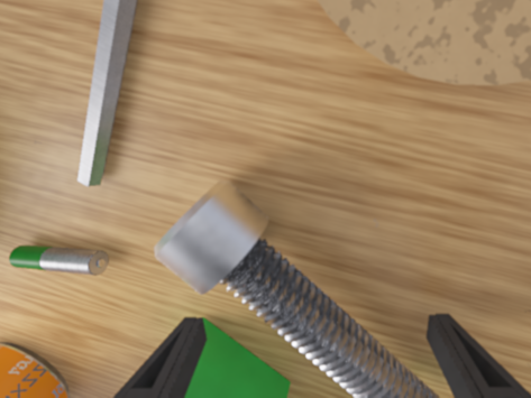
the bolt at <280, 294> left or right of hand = left
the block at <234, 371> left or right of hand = left
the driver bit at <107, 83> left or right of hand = left
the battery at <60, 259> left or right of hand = left
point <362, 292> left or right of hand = right
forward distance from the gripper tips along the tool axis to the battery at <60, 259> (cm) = 2.6
